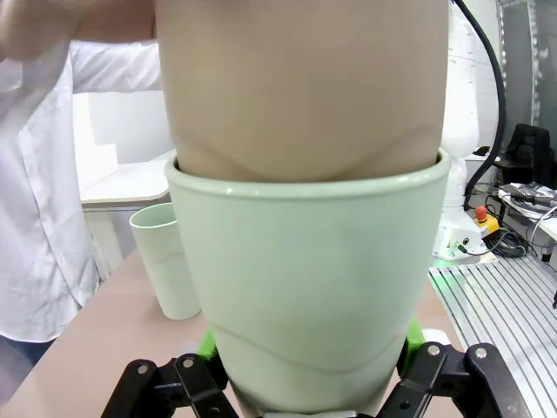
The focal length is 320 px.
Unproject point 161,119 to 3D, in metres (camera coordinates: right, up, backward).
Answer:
(-1.000, 0.807, -2.481)

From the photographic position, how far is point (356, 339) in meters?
0.08

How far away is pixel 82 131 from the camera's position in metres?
1.60

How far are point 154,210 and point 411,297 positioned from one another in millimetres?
420

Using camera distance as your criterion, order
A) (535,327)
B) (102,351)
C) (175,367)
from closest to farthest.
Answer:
1. (175,367)
2. (102,351)
3. (535,327)

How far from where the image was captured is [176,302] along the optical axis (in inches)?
16.78

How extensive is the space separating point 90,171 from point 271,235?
5.033 ft

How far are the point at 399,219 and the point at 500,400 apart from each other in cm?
6.2

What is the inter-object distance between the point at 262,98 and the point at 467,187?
871mm

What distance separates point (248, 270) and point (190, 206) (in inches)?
0.75

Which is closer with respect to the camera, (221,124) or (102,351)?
(221,124)

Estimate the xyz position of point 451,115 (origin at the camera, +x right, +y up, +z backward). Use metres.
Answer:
(0.401, 0.231, -0.636)

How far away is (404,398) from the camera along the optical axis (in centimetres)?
7.1

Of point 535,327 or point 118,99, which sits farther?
point 118,99

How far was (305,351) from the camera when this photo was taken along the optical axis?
0.08 meters

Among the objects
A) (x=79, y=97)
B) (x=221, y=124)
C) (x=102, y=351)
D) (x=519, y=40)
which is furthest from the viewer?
(x=519, y=40)

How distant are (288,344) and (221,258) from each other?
0.03m

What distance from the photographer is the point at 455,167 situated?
28.66 inches

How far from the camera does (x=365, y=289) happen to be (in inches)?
2.71

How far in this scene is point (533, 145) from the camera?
2.04m

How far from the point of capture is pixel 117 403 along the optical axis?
72mm

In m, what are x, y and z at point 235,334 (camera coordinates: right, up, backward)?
(-0.012, -0.033, -0.082)

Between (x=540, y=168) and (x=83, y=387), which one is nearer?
(x=83, y=387)
